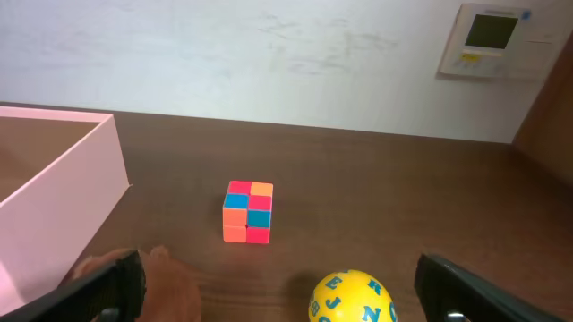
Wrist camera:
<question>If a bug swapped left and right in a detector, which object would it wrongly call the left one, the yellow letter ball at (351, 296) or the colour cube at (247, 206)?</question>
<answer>the yellow letter ball</answer>
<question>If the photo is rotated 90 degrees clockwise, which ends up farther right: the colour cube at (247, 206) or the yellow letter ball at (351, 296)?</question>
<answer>the colour cube</answer>
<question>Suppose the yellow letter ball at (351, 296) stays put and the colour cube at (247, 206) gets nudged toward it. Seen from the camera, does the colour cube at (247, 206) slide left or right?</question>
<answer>right</answer>
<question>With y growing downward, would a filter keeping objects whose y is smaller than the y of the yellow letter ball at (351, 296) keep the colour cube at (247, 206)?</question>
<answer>yes</answer>
